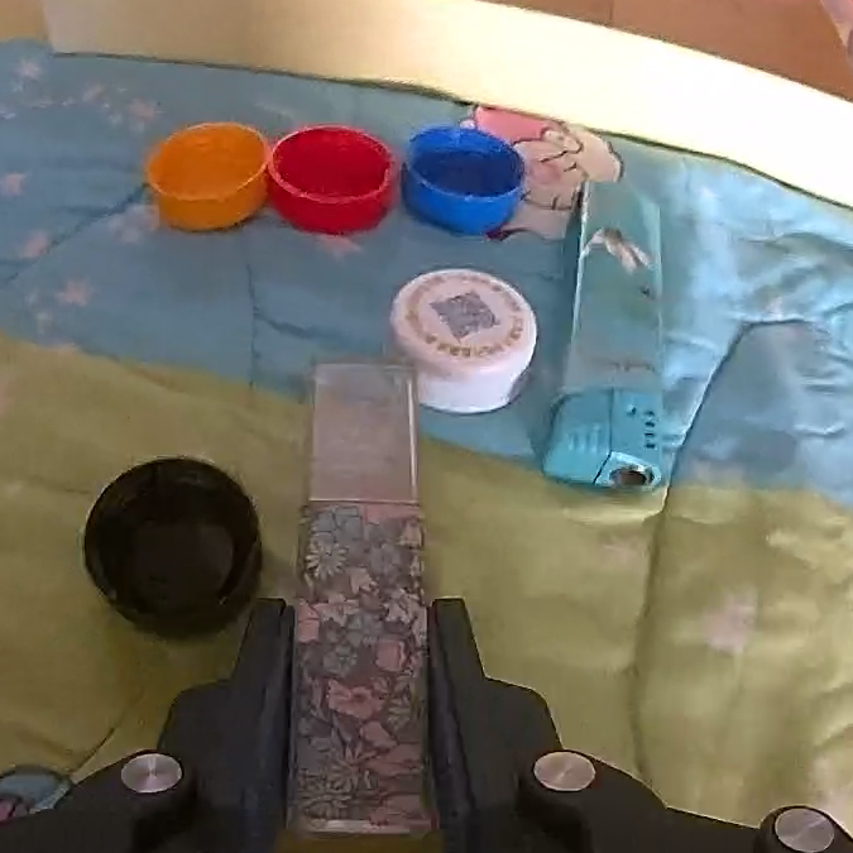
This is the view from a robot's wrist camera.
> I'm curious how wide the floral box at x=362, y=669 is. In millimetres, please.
around 20 mm
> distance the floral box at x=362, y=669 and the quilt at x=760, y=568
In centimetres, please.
around 8.0 cm
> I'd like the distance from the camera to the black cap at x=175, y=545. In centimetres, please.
around 12.9 cm
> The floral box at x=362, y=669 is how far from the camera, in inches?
around 4.2 in
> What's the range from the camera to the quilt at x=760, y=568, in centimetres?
around 13.4 cm
